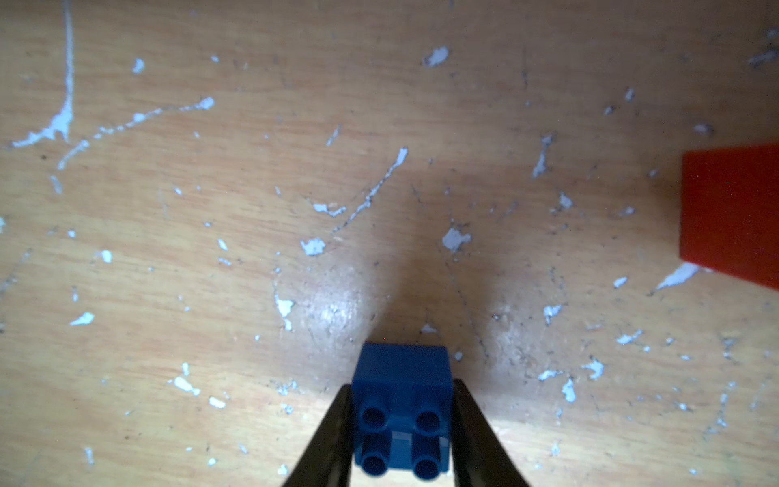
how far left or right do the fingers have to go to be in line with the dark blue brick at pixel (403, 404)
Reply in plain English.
My estimate is 0.002 metres to the right.
